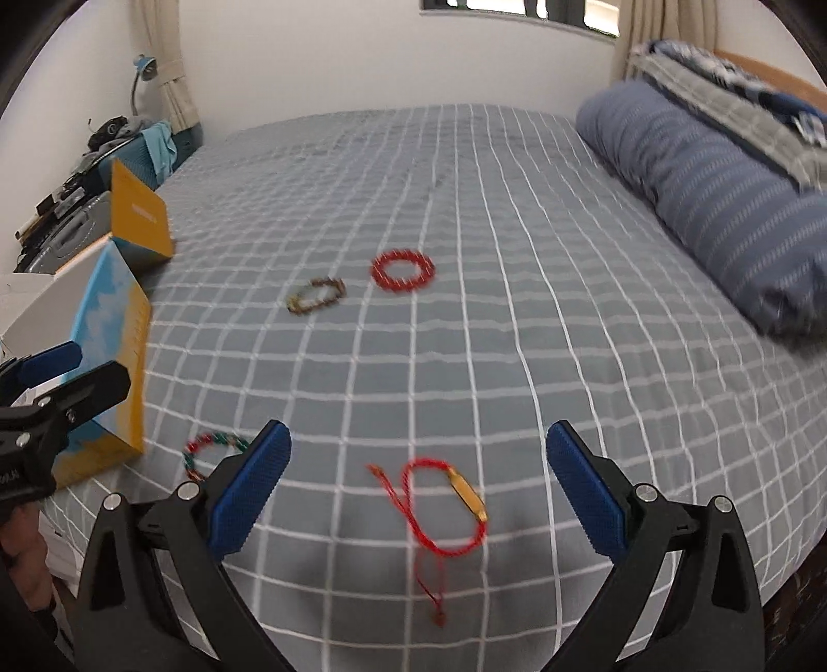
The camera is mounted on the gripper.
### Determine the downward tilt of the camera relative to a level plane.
47°

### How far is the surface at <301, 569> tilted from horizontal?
0°

